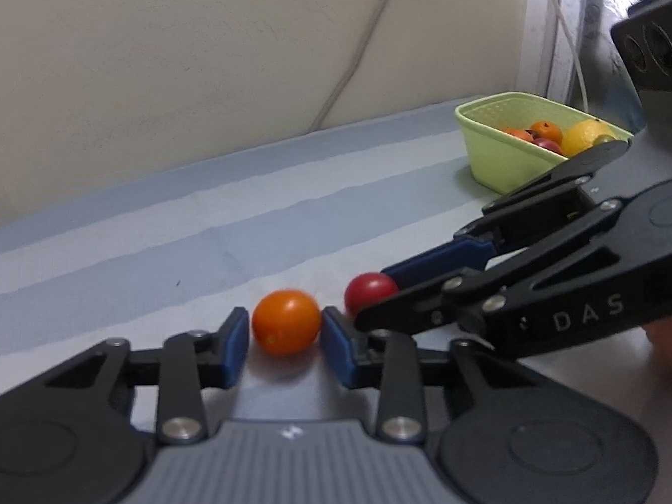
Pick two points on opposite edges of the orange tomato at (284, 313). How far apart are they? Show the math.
Real size ≈ 2.5 cm
Edge pixels: (281, 290), (291, 354)
Apparent size = √((291 - 281)² + (354 - 290)²) = 65 px
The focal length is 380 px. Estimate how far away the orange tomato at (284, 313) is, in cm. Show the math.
Distance = focal length · real size / apparent size = 380 · 2.5 / 65 = 14.6 cm
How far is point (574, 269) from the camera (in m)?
0.082
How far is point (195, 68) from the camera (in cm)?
29.8
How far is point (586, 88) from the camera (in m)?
0.457
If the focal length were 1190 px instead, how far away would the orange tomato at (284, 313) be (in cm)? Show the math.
Distance = focal length · real size / apparent size = 1190 · 2.5 / 65 = 45.8 cm
